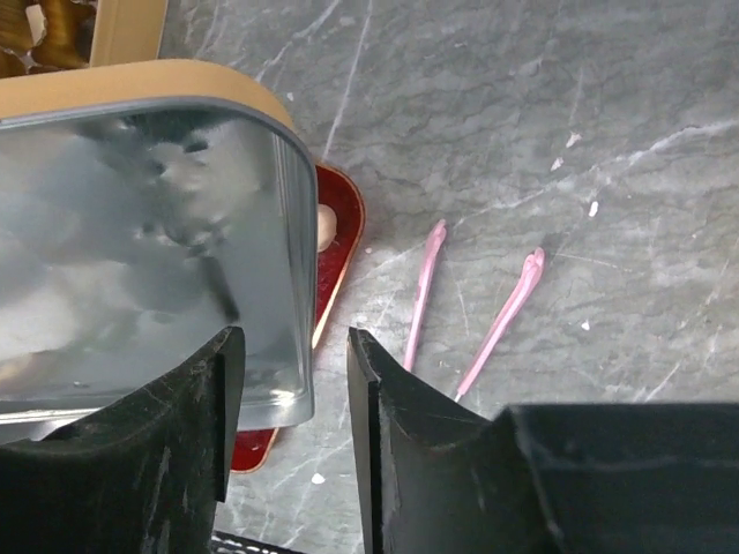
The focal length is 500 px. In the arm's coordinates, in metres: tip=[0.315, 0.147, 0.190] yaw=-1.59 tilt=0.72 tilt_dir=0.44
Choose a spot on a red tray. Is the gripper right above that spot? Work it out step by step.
Red tray: pixel (337, 189)
Spot straight below the gripper: (412, 242)
Error right in the image ≈ -0.045 m
Error up in the image ≈ 0.031 m
Image right, in the arm's axes = (cos(yaw), sin(yaw)) = (cos(-1.59), sin(-1.59)) = (-0.019, -1.000)
Image up, in the arm's axes = (-sin(yaw), cos(yaw)) = (1.000, -0.019)
Move = error right × image right + error up × image up = -0.045 × (-0.019, -1.000) + 0.031 × (1.000, -0.019) = (0.032, 0.044) m
Goal = tip + move = (0.315, 0.147) + (0.032, 0.044) = (0.347, 0.191) m
Distance to move = √(0.032² + 0.044²) = 0.054 m
Lined up (within 0.02 m)? 0.054 ≥ 0.02, so no
